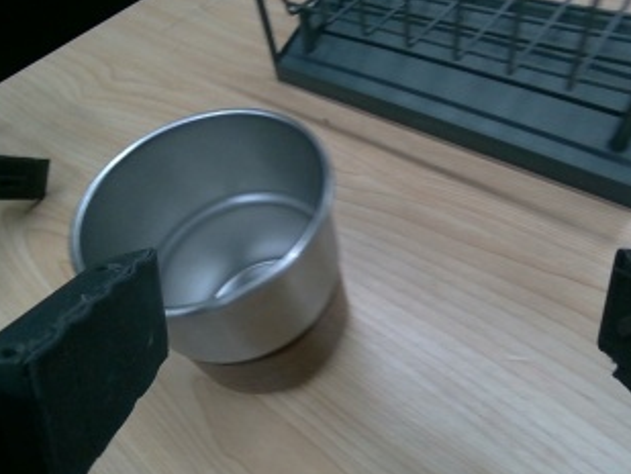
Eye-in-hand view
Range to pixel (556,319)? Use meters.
Roughly 0.173 m from the viewpoint.
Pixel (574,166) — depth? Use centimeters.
Roughly 20.1 cm from the viewpoint.
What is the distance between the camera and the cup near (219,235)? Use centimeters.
I'd say 18.8 cm.
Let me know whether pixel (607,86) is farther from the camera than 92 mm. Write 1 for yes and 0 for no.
1
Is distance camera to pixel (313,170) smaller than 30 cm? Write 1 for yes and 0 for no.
1
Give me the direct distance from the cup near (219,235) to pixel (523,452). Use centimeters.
Around 14.0 cm.
